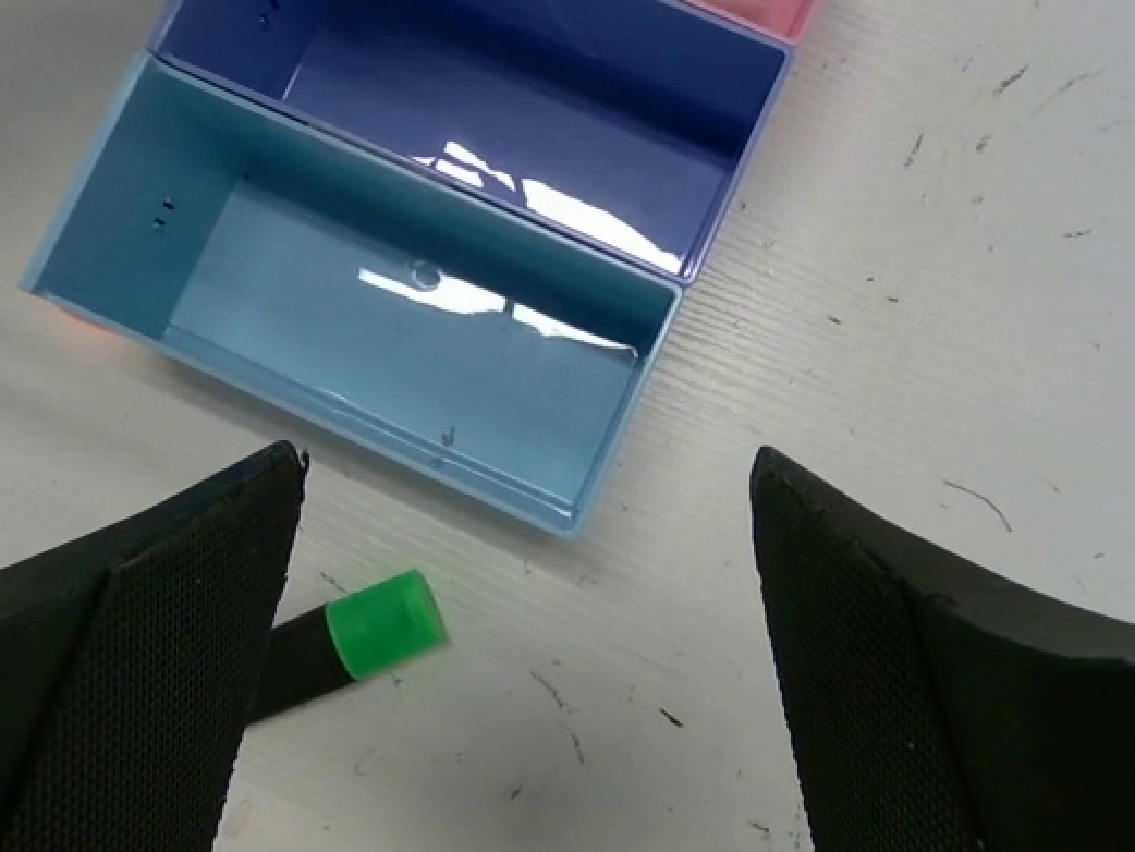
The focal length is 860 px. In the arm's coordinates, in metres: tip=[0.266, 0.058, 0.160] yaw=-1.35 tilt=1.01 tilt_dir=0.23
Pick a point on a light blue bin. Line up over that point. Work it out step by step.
Light blue bin: at (473, 345)
Going straight down, the gripper lands at: (548, 471)
Error right in the picture ≈ -0.027 m
Error up in the picture ≈ 0.043 m
Picture right, in the arm's axes = (cos(yaw), sin(yaw)) = (cos(-1.35), sin(-1.35)) = (0.219, -0.976)
Picture up, in the arm's axes = (-sin(yaw), cos(yaw)) = (0.976, 0.219)
Move = error right * picture right + error up * picture up = -0.027 * (0.219, -0.976) + 0.043 * (0.976, 0.219) = (0.036, 0.036) m
Target = tip + move = (0.266, 0.058) + (0.036, 0.036) = (0.302, 0.094) m
Distance to move = sqrt(0.036^2 + 0.036^2) = 0.051 m
Lined up already (within 0.02 m)? 0.051 >= 0.02, so no
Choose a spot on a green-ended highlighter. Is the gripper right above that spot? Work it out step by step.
Green-ended highlighter: at (347, 641)
Going straight down, the gripper lands at: (548, 471)
Error right in the picture ≈ -0.065 m
Error up in the picture ≈ -0.056 m
Picture right, in the arm's axes = (cos(yaw), sin(yaw)) = (cos(-1.35), sin(-1.35)) = (0.219, -0.976)
Picture up, in the arm's axes = (-sin(yaw), cos(yaw)) = (0.976, 0.219)
Move = error right * picture right + error up * picture up = -0.065 * (0.219, -0.976) + (-0.056) * (0.976, 0.219) = (-0.069, 0.051) m
Target = tip + move = (0.266, 0.058) + (-0.069, 0.051) = (0.197, 0.109) m
Distance to move = sqrt((-0.069)^2 + 0.051^2) = 0.086 m
Lined up (within 0.02 m)? 0.086 >= 0.02, so no
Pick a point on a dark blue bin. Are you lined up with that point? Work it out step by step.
Dark blue bin: at (526, 75)
Going straight down, the gripper lands at: (548, 471)
Error right in the picture ≈ -0.009 m
Error up in the picture ≈ 0.140 m
Picture right, in the arm's axes = (cos(yaw), sin(yaw)) = (cos(-1.35), sin(-1.35)) = (0.219, -0.976)
Picture up, in the arm's axes = (-sin(yaw), cos(yaw)) = (0.976, 0.219)
Move = error right * picture right + error up * picture up = -0.009 * (0.219, -0.976) + 0.140 * (0.976, 0.219) = (0.135, 0.039) m
Target = tip + move = (0.266, 0.058) + (0.135, 0.039) = (0.401, 0.097) m
Distance to move = sqrt(0.135^2 + 0.039^2) = 0.141 m
Lined up (within 0.02 m)? 0.141 >= 0.02, so no
